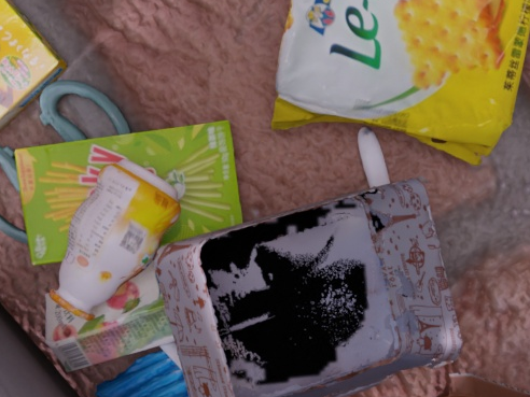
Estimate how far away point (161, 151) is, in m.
0.70
